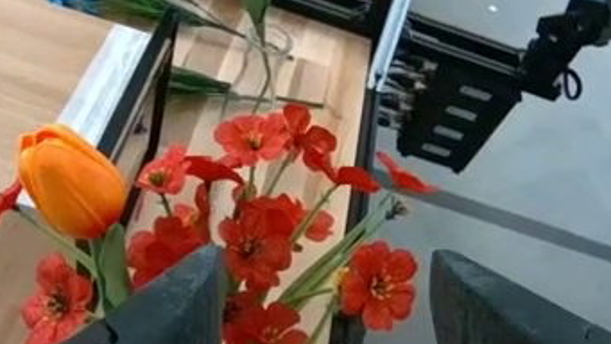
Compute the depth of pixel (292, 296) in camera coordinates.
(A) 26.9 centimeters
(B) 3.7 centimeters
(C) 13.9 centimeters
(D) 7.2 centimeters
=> A
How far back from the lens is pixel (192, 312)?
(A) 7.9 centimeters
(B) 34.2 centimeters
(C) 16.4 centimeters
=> A
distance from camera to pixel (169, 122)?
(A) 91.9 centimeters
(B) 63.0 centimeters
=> B
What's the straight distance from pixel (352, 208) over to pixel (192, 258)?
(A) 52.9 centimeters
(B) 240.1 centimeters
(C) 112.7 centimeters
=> A
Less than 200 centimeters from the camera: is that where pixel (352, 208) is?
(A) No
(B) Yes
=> B
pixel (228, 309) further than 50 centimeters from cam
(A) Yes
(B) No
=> B
